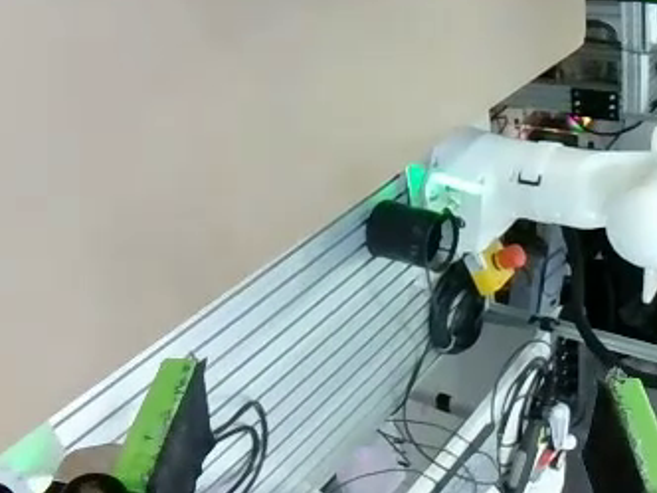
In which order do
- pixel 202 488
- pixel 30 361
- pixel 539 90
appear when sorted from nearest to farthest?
pixel 30 361 → pixel 202 488 → pixel 539 90

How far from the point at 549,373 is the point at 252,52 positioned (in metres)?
0.979

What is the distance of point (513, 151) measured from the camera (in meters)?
0.971

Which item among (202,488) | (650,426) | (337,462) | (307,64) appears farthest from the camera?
(337,462)

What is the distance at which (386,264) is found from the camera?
1021mm

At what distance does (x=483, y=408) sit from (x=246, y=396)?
459 mm

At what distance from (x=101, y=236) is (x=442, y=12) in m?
0.449

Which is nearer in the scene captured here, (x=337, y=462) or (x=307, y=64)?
(x=307, y=64)

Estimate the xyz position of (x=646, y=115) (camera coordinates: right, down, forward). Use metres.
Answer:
(0.920, -0.373, 1.922)

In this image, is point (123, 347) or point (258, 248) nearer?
point (123, 347)

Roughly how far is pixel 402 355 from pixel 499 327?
0.966ft

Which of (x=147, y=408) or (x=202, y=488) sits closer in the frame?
(x=147, y=408)

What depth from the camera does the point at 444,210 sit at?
1.015 meters

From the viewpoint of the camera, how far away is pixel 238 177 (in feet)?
1.873

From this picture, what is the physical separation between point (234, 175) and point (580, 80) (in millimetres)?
1789

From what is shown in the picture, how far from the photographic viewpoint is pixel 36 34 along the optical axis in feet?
1.347

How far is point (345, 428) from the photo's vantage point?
3.358ft

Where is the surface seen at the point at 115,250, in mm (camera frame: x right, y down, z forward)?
(-151, 4, 495)

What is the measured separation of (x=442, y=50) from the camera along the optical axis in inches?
29.47

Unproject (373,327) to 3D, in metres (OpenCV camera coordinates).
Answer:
(0.063, 0.116, 1.020)

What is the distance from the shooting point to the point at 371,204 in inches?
38.31

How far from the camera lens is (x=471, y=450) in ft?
3.710

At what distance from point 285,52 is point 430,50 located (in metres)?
0.215
